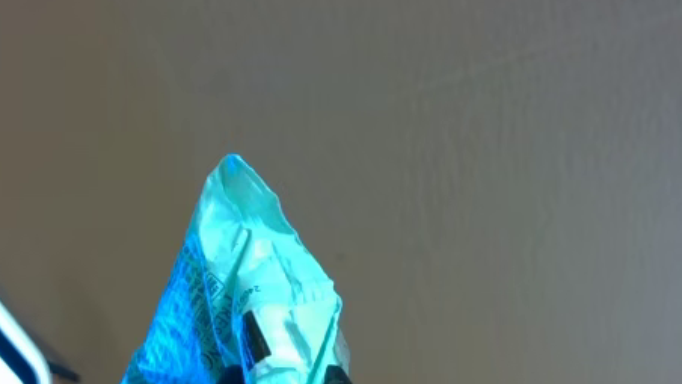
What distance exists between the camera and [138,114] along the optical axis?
238 millimetres

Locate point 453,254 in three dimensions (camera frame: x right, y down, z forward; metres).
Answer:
(0.064, 0.036, 0.289)

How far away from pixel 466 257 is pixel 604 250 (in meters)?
0.077

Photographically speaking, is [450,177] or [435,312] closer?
[450,177]

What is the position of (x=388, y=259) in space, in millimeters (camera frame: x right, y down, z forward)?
(27, 39, 287)

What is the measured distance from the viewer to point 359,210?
0.274 meters

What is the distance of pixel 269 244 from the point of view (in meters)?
0.102

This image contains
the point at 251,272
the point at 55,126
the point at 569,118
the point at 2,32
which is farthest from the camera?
the point at 569,118

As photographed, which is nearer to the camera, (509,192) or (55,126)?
(55,126)

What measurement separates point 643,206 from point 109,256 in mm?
299

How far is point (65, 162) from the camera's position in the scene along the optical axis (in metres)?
0.243

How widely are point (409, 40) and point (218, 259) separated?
0.575 ft

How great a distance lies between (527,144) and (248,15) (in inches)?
6.15

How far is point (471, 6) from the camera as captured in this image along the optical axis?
239 mm

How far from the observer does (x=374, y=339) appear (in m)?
0.309

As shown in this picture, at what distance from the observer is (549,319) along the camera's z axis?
30.9cm

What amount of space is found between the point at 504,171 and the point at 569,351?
0.434 ft

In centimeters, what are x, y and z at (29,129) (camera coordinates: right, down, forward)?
(-15.9, -3.2, 23.4)

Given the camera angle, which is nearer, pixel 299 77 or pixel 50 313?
pixel 299 77

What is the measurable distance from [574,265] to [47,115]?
29.9 centimetres

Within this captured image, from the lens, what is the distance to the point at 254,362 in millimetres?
80

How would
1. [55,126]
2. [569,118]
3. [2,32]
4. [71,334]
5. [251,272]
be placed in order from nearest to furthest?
[251,272]
[2,32]
[55,126]
[569,118]
[71,334]

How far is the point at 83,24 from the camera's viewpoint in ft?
0.717
